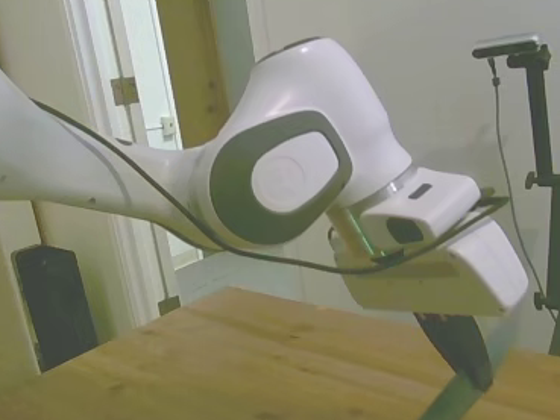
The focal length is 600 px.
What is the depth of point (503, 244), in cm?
44.9
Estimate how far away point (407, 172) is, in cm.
48.1
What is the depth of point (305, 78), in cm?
44.9
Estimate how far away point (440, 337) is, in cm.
54.4
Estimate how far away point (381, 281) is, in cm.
54.9
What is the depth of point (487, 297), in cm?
44.9
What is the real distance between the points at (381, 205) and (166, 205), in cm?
18.4
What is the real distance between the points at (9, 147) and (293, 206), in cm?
18.9
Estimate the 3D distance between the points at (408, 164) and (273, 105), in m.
0.123
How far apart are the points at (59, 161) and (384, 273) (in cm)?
28.6
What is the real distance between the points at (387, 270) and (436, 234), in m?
0.110
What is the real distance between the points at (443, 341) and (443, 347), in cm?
0.9
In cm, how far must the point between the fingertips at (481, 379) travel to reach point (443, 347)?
4.8
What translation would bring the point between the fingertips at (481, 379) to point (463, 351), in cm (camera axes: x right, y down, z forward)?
-2.3, -3.3, -2.6
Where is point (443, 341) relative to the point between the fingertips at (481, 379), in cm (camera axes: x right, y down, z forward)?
-3.8, -3.8, -1.1
